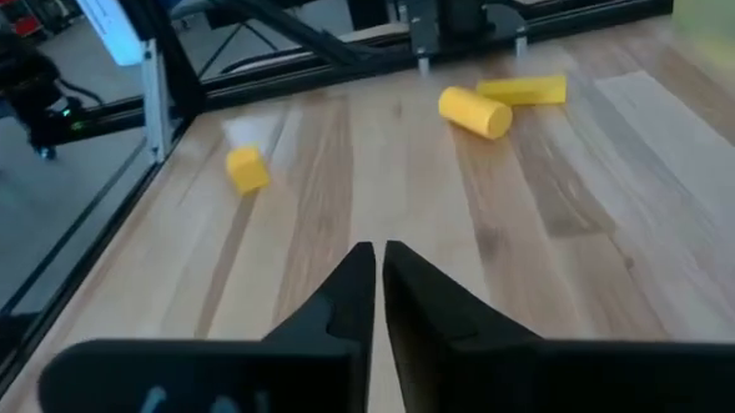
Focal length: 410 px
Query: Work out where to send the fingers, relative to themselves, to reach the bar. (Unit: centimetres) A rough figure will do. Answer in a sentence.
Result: The fingertips need to go 15 centimeters right, 1 centimeter up and 28 centimeters forward.
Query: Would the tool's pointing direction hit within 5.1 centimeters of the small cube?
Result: No.
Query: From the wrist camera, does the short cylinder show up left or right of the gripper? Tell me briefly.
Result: Should be right.
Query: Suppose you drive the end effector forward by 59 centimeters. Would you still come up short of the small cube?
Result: No.
